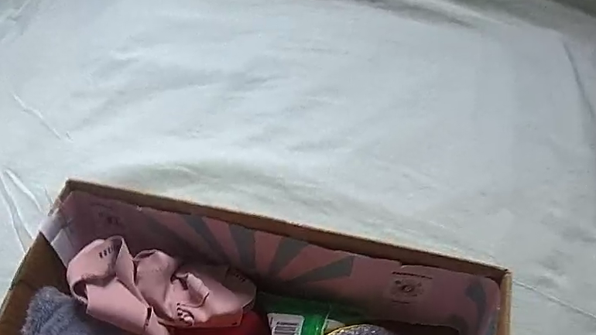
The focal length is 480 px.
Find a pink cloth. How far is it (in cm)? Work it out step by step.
Pixel: (146, 293)
Endpoints: (85, 247), (221, 326)
Size in the image = √((221 − 85)² + (326 − 247)²) = 157 px
True size ≈ 10.0 cm
Distance from the camera = focal length × true size / size in the image = 480 × 10.0 / 157 = 30.6 cm
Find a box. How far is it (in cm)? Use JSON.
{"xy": [447, 307], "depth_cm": 29.4}
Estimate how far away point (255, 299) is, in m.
0.33
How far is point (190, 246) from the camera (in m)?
0.33
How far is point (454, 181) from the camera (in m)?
0.39
